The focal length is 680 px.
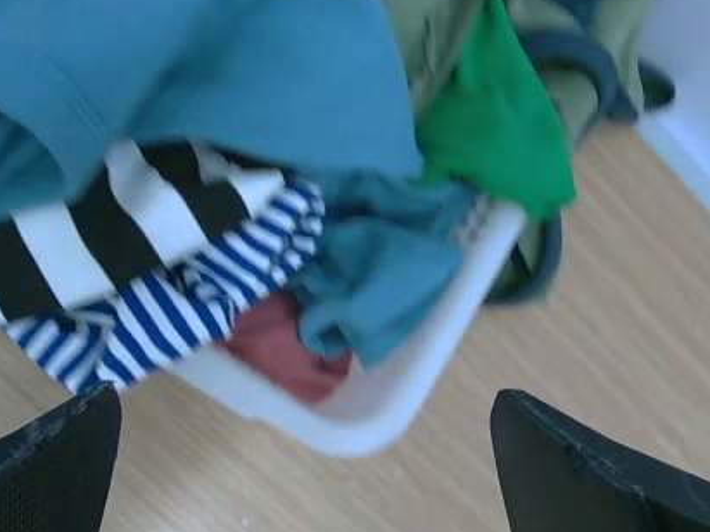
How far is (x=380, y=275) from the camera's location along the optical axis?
30.2 centimetres

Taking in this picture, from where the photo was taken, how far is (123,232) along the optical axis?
0.241m

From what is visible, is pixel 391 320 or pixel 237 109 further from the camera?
pixel 391 320

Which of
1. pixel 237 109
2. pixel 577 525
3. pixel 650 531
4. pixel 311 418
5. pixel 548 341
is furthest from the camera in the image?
pixel 548 341

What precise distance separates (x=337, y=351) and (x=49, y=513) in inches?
8.81

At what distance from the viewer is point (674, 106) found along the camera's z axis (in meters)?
0.529

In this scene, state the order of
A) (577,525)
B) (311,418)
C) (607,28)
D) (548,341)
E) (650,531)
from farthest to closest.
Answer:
(548,341), (607,28), (311,418), (577,525), (650,531)

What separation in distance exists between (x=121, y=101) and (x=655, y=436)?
1.380 feet

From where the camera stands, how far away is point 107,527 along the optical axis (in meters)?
0.343

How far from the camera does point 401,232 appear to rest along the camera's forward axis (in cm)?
32.1

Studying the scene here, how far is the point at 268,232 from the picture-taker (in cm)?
27.4

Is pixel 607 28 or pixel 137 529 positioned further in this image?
pixel 607 28

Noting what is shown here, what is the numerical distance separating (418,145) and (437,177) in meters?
0.018

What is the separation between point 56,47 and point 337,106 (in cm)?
10.0

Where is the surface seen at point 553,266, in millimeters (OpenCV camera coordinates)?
(123, 1, 428)

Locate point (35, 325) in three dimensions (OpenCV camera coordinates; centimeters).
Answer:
(-11.6, 2.2, 24.0)

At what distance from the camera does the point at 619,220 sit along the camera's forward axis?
0.502m

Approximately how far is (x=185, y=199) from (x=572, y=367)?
0.313 metres

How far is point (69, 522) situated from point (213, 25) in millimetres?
174

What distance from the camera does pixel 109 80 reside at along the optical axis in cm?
21.0

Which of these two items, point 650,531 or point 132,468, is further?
point 132,468

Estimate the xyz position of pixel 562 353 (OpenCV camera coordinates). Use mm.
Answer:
(140, 59, 462)

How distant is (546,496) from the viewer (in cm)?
11.6
